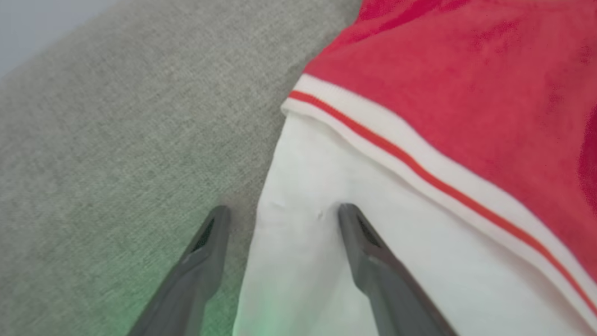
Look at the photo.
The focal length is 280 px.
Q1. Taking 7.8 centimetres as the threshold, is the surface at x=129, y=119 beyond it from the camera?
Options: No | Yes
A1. Yes

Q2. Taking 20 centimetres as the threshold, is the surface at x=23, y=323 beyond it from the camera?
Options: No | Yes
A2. No

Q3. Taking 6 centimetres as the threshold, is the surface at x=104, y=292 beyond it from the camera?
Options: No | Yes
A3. Yes

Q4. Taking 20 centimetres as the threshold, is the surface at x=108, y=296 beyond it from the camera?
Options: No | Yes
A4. No

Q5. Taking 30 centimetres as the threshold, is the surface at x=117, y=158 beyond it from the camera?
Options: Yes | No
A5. No

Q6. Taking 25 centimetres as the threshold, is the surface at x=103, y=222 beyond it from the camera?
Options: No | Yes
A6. No

